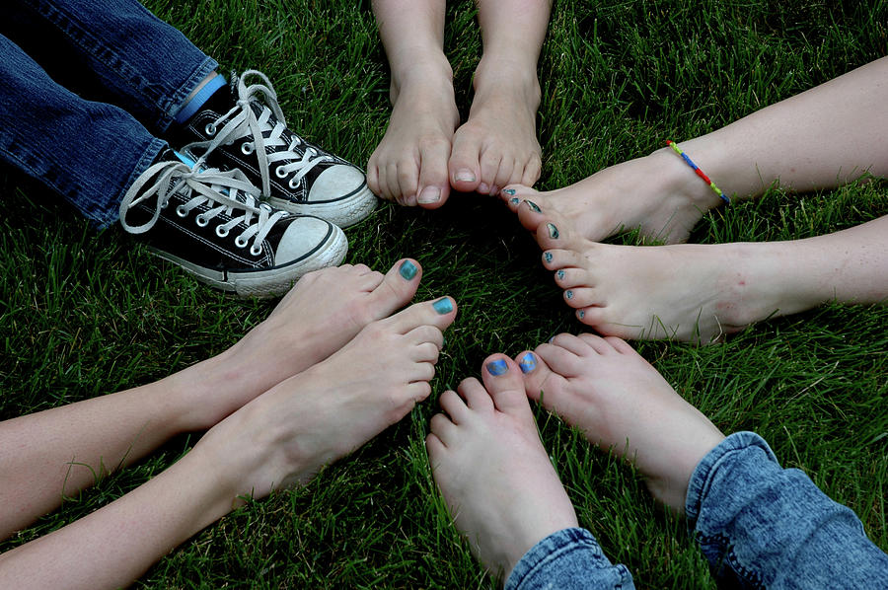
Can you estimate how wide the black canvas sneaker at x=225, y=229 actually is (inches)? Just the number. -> 3.8
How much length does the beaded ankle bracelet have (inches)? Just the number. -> 3.2
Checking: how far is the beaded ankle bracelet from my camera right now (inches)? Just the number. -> 36.9
